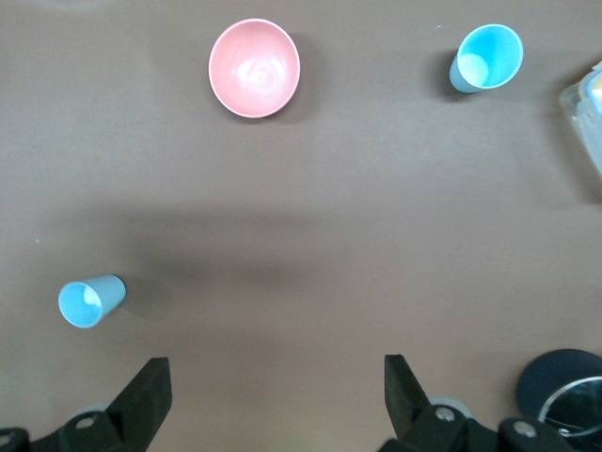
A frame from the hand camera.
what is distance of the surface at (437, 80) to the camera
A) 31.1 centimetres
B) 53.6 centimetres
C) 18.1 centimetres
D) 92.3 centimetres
B
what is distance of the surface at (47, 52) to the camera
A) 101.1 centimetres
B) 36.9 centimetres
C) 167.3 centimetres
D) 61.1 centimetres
D
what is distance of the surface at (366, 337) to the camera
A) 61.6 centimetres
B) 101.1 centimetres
A
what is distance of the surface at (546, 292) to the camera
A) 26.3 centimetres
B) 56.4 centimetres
B
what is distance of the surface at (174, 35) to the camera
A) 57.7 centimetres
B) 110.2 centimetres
A
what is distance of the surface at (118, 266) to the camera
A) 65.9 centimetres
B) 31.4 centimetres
A
